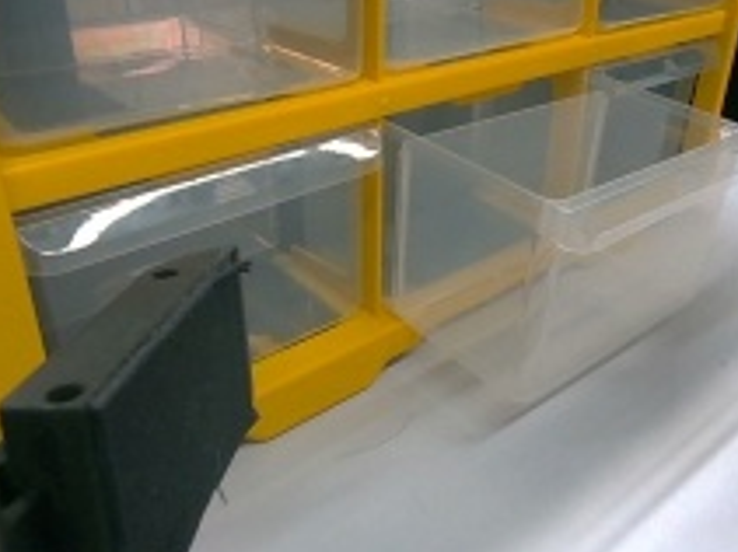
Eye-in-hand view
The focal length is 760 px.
The depth of the surface at (369, 235) is 286 millimeters.
In this image, the depth of the surface at (68, 298) is roughly 224 millimeters.
Looking at the surface at (68, 22) and the surface at (470, 427), what sits nearer the lens is the surface at (68, 22).
